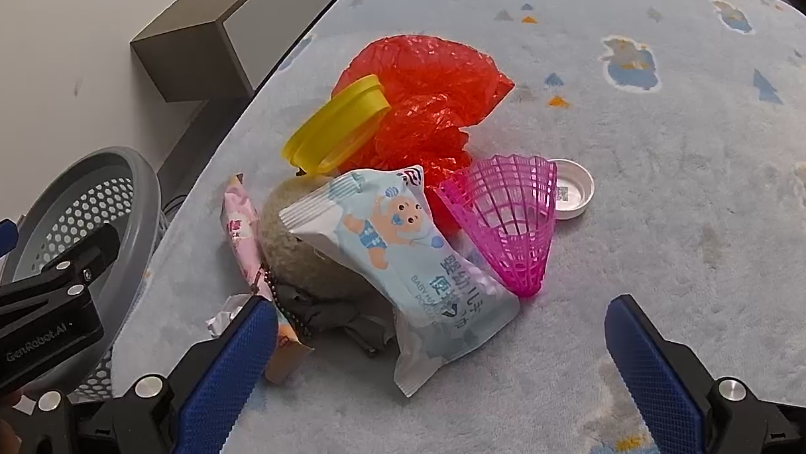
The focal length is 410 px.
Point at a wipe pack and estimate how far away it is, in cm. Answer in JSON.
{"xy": [371, 221], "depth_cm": 17.6}
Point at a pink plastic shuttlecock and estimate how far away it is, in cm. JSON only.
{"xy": [504, 200], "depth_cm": 20.0}
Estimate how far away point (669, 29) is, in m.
0.362
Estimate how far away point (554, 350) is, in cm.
19.2
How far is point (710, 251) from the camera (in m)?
0.211
